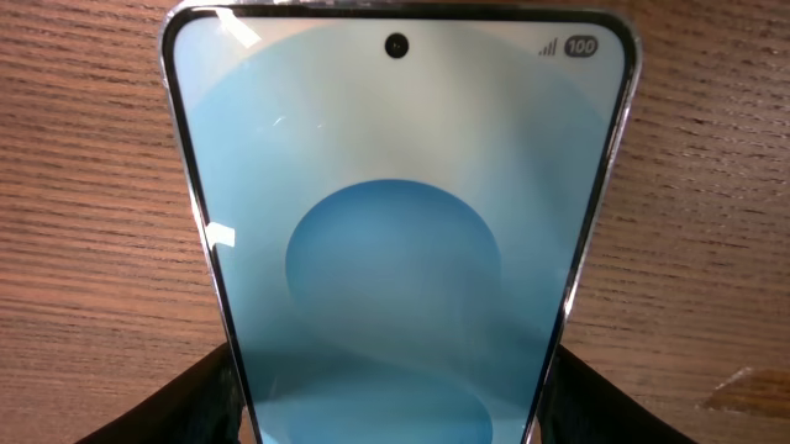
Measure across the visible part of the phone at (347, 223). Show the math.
Real span: about 7.1 cm
Edges: (196, 223), (593, 223)
Apparent span = 593 - 196 = 397 px
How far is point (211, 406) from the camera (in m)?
0.078
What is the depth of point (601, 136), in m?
0.063
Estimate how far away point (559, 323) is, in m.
0.080
